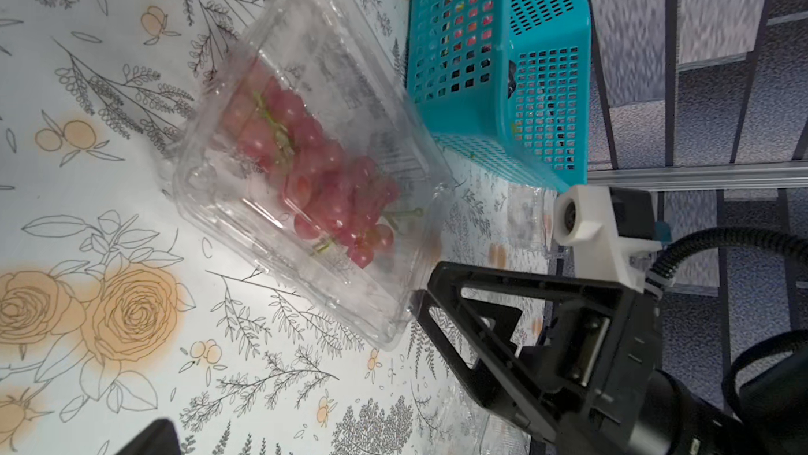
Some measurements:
Lining the jaws up with the teal basket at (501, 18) requires a translation of 95 mm to the right and 78 mm up.
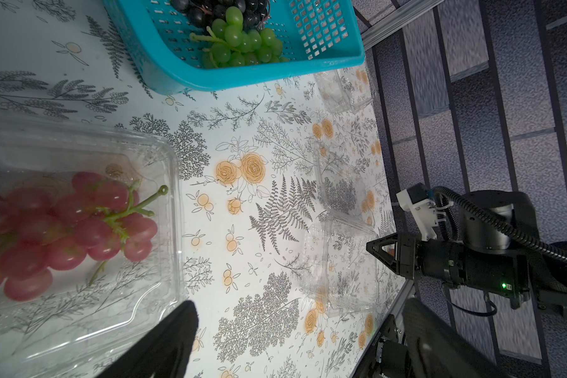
Lining the jaws up with the container at (91, 314) requires a translation of 158 mm to the left and 66 mm down.
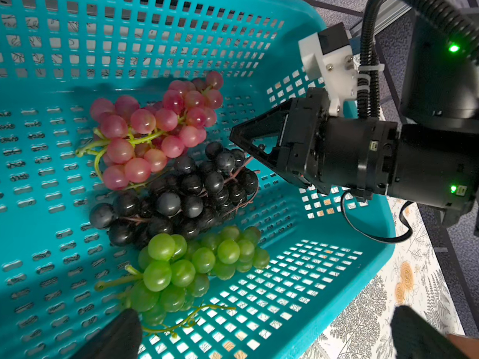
Lining the jaws up with the teal basket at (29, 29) requires a translation of 147 mm to the left and 89 mm up.
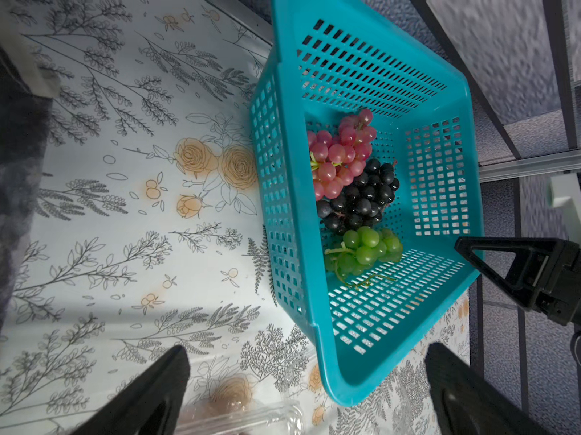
Lining the jaws up with the teal basket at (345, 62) requires a translation of 38 mm to the right and 105 mm up.
